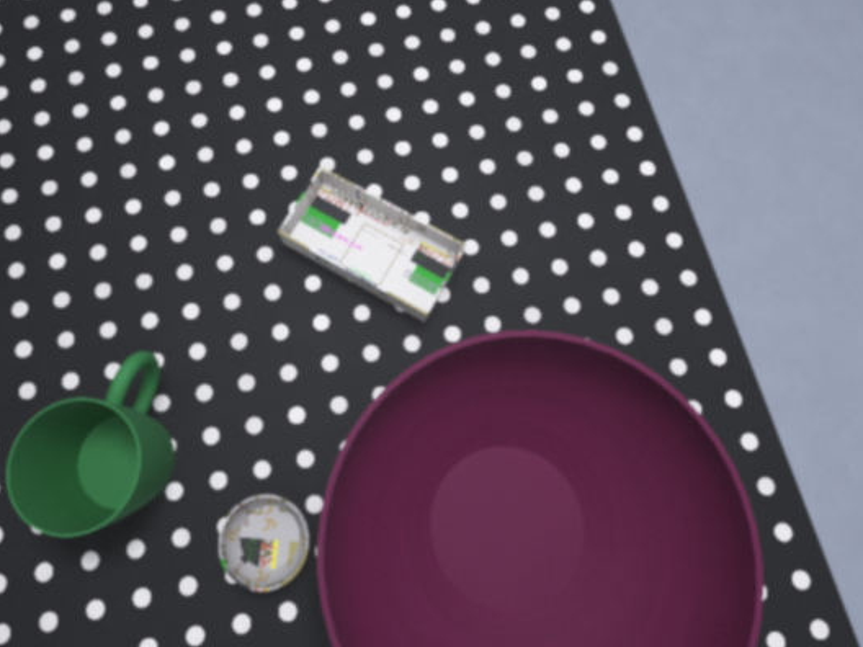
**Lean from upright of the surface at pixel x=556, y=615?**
Around 55°.

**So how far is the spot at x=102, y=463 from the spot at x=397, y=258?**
Around 236 millimetres.

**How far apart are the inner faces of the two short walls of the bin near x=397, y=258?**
Around 112 millimetres.

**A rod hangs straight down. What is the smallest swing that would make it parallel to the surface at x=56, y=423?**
Around 3°.

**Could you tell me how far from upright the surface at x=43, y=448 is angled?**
Around 4°.

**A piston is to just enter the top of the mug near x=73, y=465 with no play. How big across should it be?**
Around 69 millimetres.

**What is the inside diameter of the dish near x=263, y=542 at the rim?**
Around 51 millimetres.

